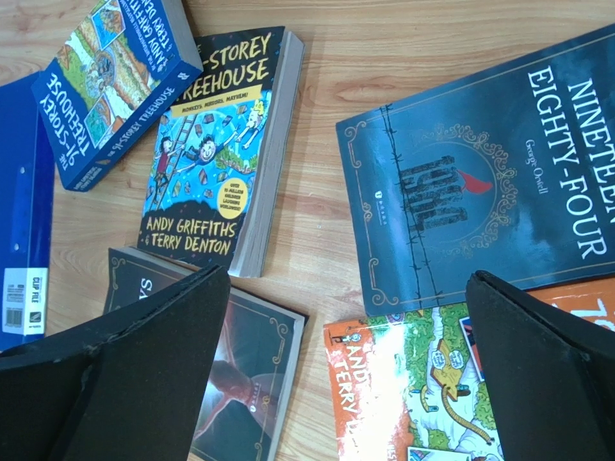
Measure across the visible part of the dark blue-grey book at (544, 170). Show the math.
True span ≈ 14.3 cm
Edges: (523, 56), (565, 281)
Apparent span = √((565 - 523)² + (281 - 56)²) = 229 px
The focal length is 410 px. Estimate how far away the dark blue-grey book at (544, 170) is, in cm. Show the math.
Distance = focal length · true span / apparent span = 410 · 14.3 / 229 = 25.6 cm
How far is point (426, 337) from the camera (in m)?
0.263
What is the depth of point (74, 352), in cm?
7.3
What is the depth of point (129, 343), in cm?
8.6
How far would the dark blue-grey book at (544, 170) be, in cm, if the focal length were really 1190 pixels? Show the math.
Distance = focal length · true span / apparent span = 1190 · 14.3 / 229 = 74.3 cm
